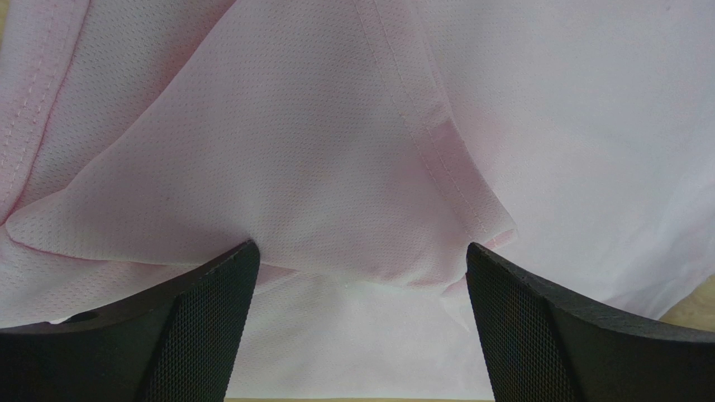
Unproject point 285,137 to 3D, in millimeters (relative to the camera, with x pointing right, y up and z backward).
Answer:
(-27, 24, -129)

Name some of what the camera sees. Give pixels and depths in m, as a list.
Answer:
- pink t-shirt (335,151): 0.138 m

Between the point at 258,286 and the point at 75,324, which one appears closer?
the point at 75,324

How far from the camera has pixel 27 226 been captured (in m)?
0.109

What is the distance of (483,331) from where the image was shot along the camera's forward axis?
0.126m

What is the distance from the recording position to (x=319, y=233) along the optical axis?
0.150 m

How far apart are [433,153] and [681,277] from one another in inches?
15.72

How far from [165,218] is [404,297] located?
0.133 meters

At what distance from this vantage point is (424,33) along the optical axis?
5.10 inches

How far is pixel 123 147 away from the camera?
4.35 inches

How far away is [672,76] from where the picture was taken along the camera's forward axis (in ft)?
0.667

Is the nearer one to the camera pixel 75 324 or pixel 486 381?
pixel 75 324

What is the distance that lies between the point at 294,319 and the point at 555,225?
0.173 m

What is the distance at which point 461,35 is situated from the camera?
0.140 metres

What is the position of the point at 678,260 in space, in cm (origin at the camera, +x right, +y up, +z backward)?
(31.1, -5.5, -35.3)

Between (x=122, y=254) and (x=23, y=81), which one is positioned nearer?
(x=23, y=81)

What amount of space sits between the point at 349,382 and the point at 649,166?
0.247m

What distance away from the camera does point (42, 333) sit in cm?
5.6
